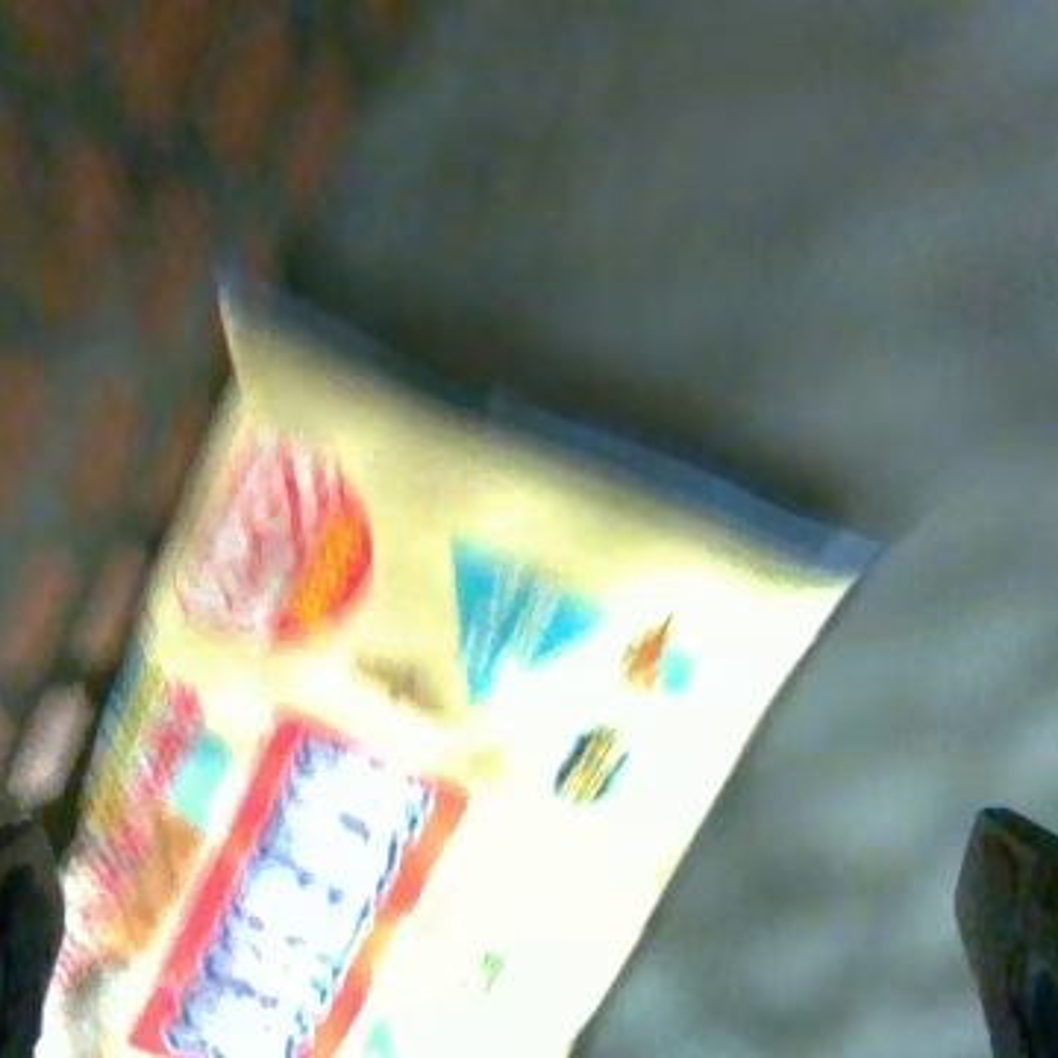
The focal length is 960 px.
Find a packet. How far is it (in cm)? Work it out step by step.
Pixel: (486, 615)
Edges: (137, 658), (668, 880)
Span in the image = √((668 - 137)² + (880 - 658)²) = 576 px
Real span ≈ 12.4 cm
Distance = focal length · real span / span in the image = 960 · 12.4 / 576 = 20.7 cm
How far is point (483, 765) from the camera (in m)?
0.197
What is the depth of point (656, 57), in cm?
19.7
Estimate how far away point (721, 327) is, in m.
0.197
